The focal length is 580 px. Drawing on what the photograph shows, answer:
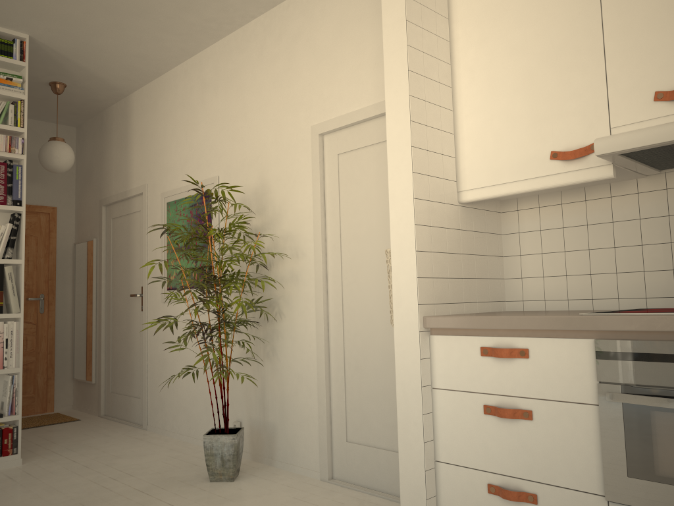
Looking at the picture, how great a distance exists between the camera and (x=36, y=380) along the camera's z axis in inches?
223

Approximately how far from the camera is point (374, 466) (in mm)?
3039

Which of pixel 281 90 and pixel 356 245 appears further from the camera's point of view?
pixel 281 90

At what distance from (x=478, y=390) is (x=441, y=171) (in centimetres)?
83

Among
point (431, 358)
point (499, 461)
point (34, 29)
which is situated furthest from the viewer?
point (34, 29)

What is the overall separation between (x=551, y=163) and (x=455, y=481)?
1.15 meters

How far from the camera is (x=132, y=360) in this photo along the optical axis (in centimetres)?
506

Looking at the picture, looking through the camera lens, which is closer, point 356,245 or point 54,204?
point 356,245

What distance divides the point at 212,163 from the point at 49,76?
176 centimetres

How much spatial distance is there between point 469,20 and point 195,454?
124 inches

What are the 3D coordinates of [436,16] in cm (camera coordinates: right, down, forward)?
(40, -92, 233)

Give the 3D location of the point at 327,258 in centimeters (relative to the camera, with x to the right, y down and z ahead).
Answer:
(-5, 6, 336)

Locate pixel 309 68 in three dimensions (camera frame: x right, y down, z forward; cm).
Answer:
(-17, -108, 350)

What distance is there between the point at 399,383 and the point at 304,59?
2.20 meters

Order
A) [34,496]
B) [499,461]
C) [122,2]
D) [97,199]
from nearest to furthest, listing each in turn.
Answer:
[499,461] < [34,496] < [122,2] < [97,199]

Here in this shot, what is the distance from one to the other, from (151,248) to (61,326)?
70.3 inches

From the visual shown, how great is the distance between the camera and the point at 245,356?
12.6 feet

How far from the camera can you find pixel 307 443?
3.37m

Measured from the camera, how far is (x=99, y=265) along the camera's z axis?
5.57 meters

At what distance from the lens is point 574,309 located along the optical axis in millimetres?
2300

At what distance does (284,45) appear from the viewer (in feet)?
12.1

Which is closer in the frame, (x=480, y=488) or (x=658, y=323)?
(x=658, y=323)

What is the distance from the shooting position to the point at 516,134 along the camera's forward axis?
2.14 metres
